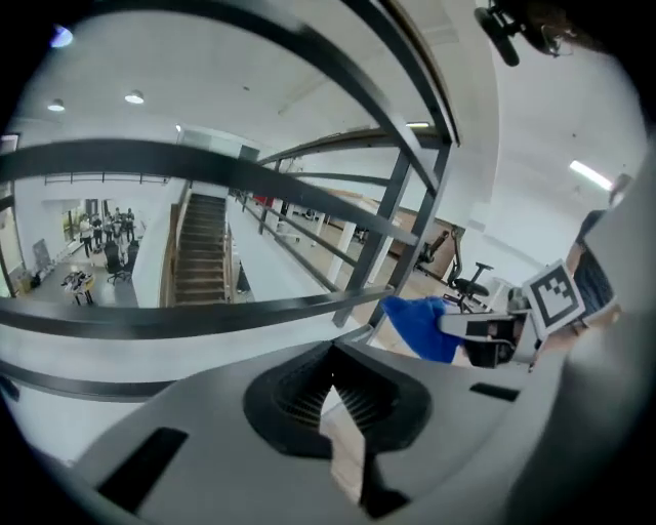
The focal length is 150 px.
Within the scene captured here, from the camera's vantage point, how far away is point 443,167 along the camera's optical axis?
0.383 metres

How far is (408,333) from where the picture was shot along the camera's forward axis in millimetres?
222

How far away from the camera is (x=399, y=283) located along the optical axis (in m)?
0.495

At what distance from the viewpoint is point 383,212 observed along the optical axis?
0.554 m

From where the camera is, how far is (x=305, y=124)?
4.564 meters

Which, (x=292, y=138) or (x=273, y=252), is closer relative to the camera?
(x=273, y=252)

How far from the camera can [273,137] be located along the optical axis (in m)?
4.455

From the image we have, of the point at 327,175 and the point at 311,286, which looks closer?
the point at 327,175

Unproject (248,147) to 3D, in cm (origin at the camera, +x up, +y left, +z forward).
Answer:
(518.9, 367.9, 547.1)

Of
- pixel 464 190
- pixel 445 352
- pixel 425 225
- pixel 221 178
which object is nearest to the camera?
pixel 221 178

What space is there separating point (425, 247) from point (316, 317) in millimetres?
3907

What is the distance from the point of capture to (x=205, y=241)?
3524 millimetres

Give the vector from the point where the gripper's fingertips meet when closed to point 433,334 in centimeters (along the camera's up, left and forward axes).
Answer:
(-5.7, -14.8, 9.0)

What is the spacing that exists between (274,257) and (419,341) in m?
1.211

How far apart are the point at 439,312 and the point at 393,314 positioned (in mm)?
75

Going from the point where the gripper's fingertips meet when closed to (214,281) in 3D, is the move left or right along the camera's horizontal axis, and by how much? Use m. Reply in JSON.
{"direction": "left", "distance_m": 2.852}

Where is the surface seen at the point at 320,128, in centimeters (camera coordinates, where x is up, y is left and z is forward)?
(493.3, 39.1, 461.0)

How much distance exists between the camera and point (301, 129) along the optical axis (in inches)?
186.76

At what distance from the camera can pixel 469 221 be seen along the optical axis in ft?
9.277

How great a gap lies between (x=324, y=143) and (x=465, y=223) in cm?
390.3

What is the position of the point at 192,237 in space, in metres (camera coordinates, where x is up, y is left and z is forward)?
(0.692, 3.725, 3.307)

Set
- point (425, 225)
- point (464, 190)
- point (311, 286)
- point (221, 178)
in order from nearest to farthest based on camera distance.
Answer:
point (221, 178), point (425, 225), point (311, 286), point (464, 190)

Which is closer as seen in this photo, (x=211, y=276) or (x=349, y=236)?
(x=349, y=236)

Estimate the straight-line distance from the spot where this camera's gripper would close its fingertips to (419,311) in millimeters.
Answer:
169

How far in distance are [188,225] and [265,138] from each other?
152.53 inches

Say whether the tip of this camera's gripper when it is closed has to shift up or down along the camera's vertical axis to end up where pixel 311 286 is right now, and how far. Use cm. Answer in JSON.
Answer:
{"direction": "down", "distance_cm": 10.5}

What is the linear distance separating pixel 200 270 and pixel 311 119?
5.772 m
